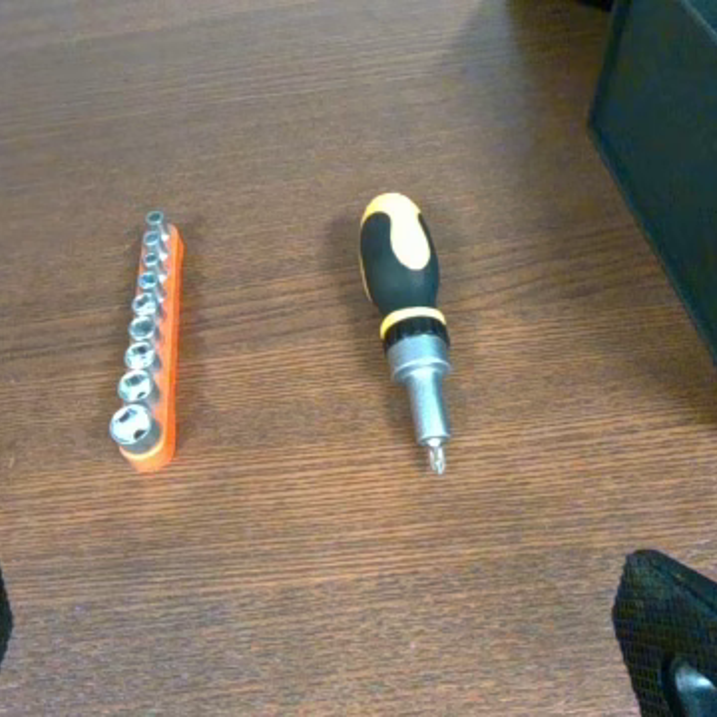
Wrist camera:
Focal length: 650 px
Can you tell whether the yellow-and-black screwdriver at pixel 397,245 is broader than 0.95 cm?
yes
